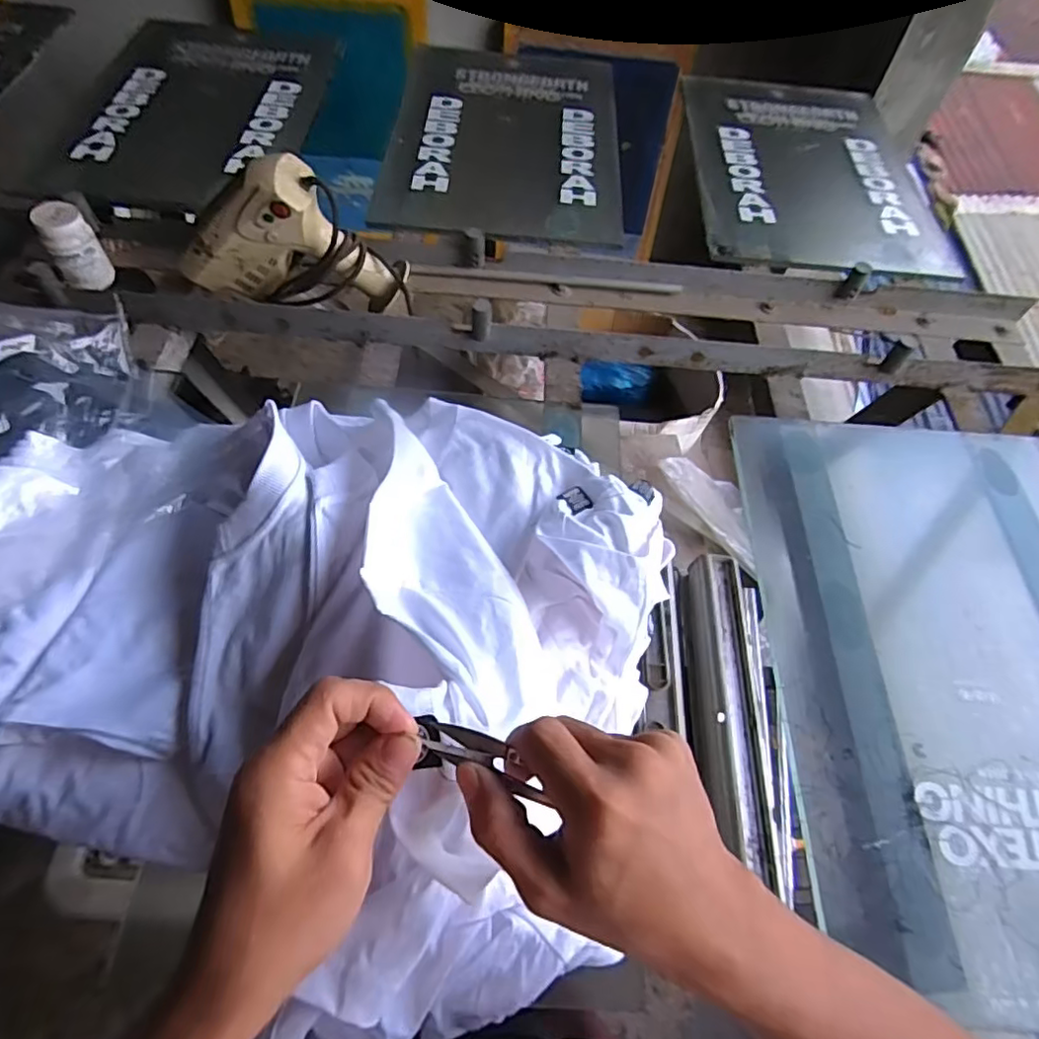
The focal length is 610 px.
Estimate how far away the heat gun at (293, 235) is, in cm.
77.5
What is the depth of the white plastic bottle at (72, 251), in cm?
81.9
